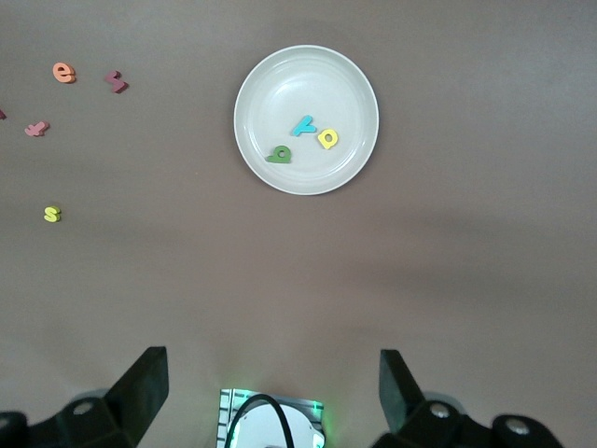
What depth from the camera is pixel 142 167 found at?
1.806 ft

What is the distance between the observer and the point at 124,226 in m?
0.583

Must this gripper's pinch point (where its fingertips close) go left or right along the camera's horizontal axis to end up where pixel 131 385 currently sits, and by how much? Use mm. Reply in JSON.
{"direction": "left", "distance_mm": 45}

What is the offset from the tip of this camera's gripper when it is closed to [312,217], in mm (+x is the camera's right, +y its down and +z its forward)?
(28, -71, 399)

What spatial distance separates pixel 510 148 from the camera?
516mm

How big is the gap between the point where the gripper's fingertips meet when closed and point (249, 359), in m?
0.533

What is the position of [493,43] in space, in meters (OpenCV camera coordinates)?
(0.256, -0.242, 0.475)

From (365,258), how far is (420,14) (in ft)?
1.150

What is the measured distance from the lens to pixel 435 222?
555mm

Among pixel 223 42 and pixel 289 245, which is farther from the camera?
pixel 289 245

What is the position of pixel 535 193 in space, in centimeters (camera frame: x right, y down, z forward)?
(35.1, -4.8, 53.4)

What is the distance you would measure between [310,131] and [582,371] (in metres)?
0.628

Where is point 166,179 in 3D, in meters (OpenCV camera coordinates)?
(-0.207, -0.071, 0.555)

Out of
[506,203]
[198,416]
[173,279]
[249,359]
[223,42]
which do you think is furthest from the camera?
[198,416]

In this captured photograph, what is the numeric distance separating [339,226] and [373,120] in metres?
0.166

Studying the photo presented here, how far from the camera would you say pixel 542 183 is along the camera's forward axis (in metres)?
0.528

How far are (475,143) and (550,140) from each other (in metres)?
0.106

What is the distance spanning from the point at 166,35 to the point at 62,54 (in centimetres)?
15.4

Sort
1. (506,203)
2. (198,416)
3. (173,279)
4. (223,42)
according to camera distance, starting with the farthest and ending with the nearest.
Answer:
1. (198,416)
2. (173,279)
3. (506,203)
4. (223,42)

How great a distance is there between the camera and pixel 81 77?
51.2cm

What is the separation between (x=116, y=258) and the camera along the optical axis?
0.602 meters

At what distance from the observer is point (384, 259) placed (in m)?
0.578

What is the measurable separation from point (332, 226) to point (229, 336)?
27.4 cm

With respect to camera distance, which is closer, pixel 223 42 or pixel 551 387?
pixel 223 42

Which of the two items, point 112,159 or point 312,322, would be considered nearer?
point 112,159

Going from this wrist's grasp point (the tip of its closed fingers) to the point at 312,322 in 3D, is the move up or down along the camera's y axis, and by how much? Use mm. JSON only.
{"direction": "down", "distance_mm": 108}

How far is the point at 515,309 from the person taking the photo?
595 millimetres
